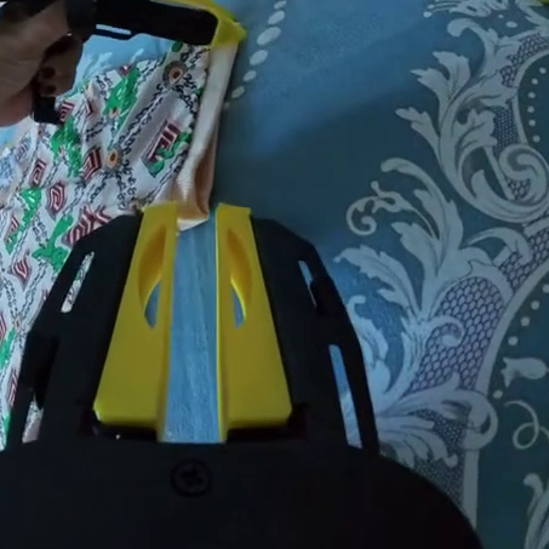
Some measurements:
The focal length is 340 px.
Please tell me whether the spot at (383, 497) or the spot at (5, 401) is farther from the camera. spot at (5, 401)
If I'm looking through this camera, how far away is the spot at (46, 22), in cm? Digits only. 14.6
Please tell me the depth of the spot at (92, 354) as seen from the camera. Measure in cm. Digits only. 6.6
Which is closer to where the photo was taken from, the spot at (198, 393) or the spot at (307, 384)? spot at (307, 384)
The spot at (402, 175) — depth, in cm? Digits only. 16.5
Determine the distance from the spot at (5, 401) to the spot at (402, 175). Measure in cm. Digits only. 40.1
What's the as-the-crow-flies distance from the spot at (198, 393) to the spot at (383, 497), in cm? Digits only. 15.2
